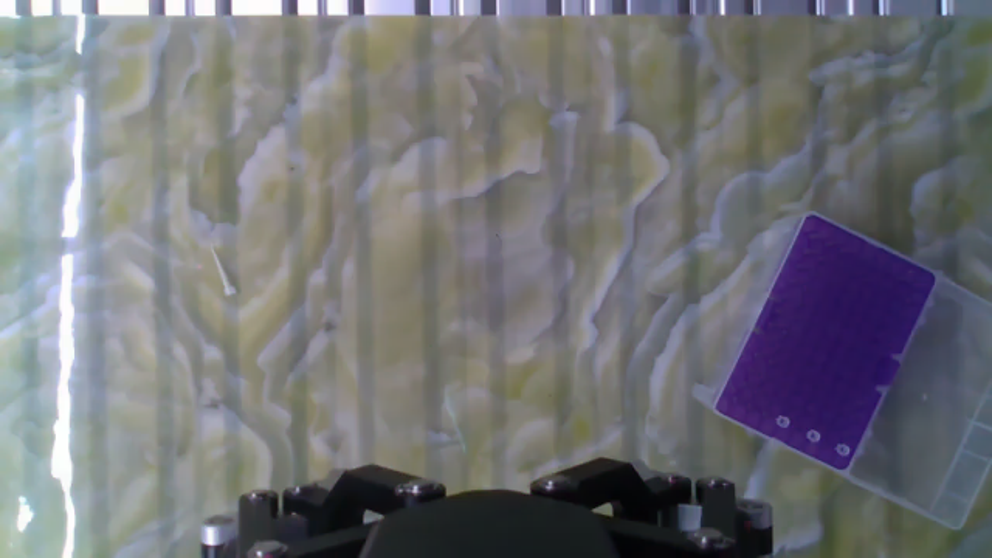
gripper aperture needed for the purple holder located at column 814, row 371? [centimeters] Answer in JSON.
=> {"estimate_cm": 8.0}
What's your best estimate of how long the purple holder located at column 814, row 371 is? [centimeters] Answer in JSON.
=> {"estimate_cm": 11.8}
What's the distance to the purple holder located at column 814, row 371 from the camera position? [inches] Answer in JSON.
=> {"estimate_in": 14.8}
